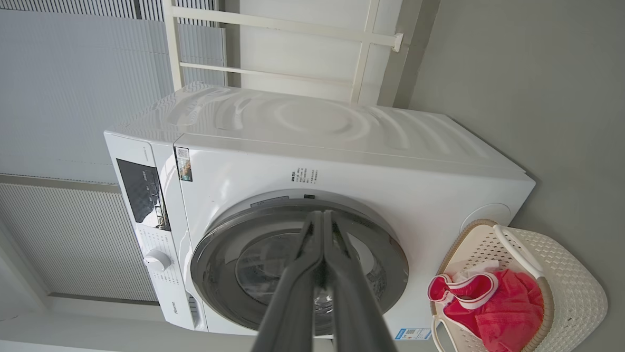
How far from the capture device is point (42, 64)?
1.076 metres

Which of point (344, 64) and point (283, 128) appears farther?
point (344, 64)

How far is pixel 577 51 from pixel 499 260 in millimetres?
404

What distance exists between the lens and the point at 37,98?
1.149m

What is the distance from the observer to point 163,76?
3.697 feet

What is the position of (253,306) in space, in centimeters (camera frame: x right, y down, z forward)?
(-14.5, 32.1, 63.3)

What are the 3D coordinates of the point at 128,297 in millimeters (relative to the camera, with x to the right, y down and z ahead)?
(-1276, 844, 1767)

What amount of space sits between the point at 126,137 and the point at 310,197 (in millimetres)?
316

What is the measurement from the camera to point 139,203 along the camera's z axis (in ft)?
1.569

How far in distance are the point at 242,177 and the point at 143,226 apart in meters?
0.226

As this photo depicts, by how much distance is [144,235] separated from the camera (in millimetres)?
517

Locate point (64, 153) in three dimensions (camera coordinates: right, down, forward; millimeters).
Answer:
(-1281, -114, 1298)

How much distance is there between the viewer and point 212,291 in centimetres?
56.9

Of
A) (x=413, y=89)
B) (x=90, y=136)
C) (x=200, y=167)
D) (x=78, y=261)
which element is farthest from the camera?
(x=78, y=261)

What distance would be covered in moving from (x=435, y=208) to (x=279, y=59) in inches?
38.14

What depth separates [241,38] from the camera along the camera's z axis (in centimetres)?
108.7

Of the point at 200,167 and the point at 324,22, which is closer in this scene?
the point at 200,167

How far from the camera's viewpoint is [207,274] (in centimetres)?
53.4

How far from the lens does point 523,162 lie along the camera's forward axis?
21.17 inches

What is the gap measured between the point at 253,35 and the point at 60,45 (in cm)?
81.6

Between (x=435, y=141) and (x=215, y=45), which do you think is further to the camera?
(x=215, y=45)

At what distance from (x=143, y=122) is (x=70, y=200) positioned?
4.612 ft

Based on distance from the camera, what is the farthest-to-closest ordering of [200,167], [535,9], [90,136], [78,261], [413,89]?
[78,261], [90,136], [413,89], [535,9], [200,167]
